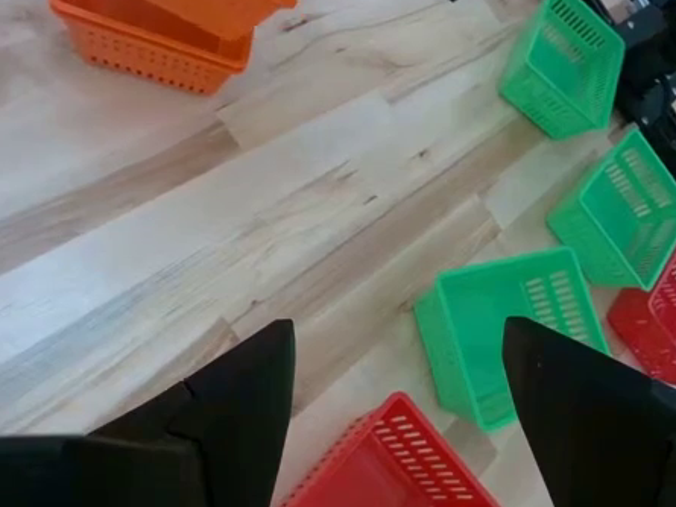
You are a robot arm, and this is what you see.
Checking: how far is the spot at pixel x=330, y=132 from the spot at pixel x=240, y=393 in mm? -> Around 359 millimetres, point to point.
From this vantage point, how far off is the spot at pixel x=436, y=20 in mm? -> 511 millimetres from the camera.
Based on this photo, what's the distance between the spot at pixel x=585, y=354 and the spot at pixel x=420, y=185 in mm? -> Around 364 millimetres, point to point.
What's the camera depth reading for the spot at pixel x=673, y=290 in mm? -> Close to 560 millimetres.
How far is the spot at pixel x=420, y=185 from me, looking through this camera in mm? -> It's about 436 millimetres away.
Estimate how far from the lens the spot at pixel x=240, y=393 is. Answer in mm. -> Looks like 71 millimetres.
